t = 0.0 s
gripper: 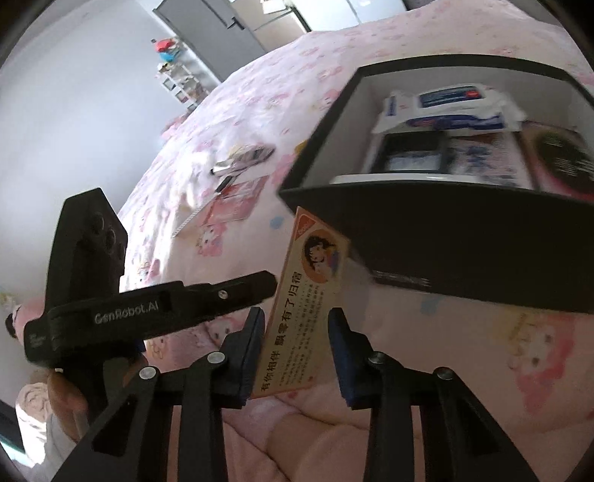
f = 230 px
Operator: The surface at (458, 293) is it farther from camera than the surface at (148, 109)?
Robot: No
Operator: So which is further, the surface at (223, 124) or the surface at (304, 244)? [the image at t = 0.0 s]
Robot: The surface at (223, 124)
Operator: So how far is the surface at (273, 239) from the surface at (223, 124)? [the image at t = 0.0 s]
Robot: About 50.5 cm
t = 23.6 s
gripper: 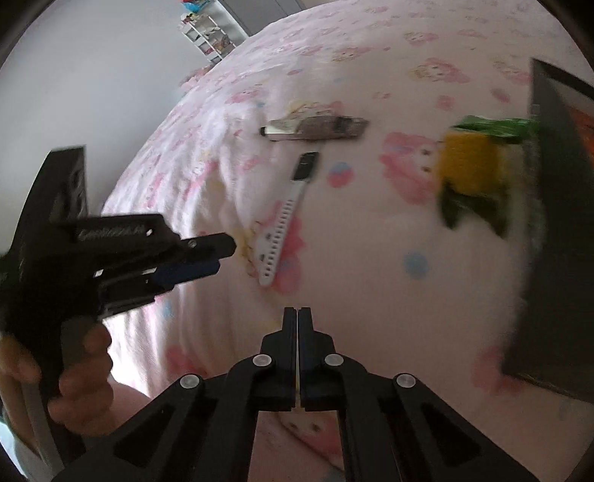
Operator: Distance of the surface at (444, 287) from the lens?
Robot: About 12.3 cm
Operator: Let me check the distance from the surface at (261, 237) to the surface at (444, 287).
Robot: About 15.2 cm
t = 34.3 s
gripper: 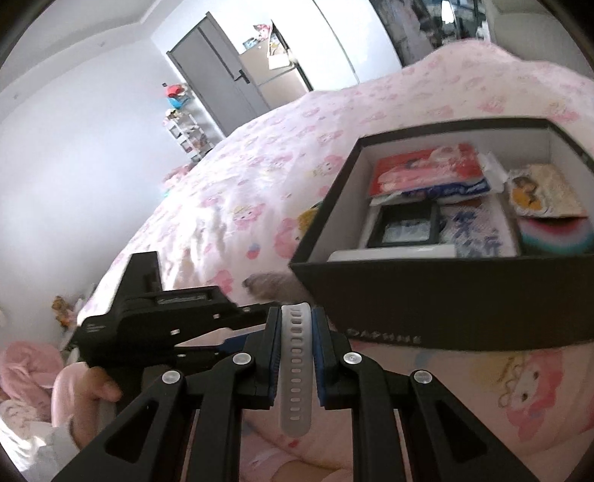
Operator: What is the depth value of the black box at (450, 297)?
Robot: About 11.5 cm
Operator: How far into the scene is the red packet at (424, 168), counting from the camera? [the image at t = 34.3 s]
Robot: About 23.2 cm
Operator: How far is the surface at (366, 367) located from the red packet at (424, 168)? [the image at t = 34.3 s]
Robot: About 23.9 cm
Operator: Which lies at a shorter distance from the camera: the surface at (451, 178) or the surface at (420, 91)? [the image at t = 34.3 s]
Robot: The surface at (451, 178)
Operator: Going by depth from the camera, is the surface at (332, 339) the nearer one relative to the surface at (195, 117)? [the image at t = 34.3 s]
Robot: Yes
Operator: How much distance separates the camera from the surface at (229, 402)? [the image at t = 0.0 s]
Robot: About 6.0 cm
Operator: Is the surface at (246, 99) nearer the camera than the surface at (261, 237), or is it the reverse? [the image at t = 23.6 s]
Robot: The surface at (261, 237)
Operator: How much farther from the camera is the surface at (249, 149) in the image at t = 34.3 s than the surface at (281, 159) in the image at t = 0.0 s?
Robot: 56.9 cm
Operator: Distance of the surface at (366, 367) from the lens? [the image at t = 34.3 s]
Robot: About 7.1 cm
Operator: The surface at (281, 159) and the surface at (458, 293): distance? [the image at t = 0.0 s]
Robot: About 28.3 cm
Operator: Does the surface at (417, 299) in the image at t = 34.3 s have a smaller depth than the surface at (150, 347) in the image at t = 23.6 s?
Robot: Yes
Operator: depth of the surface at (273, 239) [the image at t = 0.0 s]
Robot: About 25.0 cm
